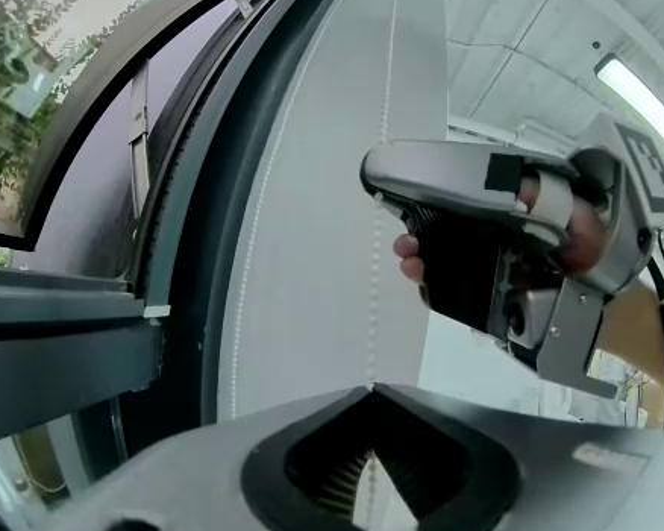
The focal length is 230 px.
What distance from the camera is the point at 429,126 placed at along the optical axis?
25.5 cm

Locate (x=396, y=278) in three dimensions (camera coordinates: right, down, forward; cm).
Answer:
(6.8, 1.3, 23.4)

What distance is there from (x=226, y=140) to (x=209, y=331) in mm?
210

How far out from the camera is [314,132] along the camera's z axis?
0.27 metres

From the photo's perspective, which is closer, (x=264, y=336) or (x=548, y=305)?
(x=548, y=305)

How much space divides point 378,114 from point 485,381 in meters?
2.00

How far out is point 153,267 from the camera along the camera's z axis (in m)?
0.18

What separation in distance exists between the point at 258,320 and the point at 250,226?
0.348ft

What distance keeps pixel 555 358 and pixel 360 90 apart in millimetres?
355

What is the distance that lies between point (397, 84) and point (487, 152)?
0.28 m

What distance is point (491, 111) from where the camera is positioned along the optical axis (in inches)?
55.64

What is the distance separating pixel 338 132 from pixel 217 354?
0.968ft

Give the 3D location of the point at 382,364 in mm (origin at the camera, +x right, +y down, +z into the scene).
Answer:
(53, 106, 225)

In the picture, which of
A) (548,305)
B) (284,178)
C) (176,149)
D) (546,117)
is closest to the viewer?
(548,305)

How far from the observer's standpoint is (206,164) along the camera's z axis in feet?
0.77

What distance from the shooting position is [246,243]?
10.05 inches

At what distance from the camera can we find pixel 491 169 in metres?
0.08

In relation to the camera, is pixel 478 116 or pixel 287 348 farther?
pixel 478 116

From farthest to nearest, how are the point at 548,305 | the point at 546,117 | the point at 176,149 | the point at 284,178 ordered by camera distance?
the point at 546,117 > the point at 284,178 > the point at 176,149 > the point at 548,305

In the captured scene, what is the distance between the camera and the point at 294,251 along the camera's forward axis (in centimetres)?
25.0

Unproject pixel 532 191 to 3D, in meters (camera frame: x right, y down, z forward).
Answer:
(0.082, -0.032, 0.072)

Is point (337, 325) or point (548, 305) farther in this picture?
point (337, 325)

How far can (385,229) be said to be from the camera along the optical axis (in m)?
0.24
